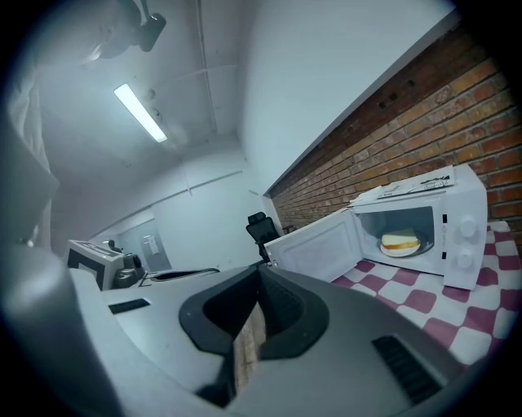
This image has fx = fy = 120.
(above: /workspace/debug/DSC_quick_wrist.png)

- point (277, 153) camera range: 1.33 meters
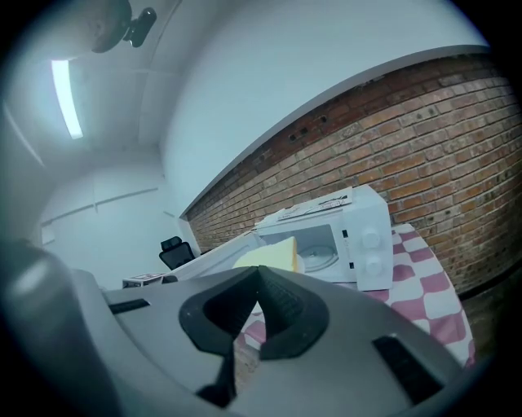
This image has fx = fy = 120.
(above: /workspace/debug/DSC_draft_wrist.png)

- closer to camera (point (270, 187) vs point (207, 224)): point (270, 187)
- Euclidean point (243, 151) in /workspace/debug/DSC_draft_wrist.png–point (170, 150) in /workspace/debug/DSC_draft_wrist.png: 1.65 meters
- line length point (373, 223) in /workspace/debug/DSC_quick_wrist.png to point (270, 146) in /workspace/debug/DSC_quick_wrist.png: 1.29 meters
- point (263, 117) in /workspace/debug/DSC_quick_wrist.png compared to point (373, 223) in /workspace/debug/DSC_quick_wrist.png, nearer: point (373, 223) in /workspace/debug/DSC_quick_wrist.png
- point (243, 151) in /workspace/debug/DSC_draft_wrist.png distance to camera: 0.73 meters
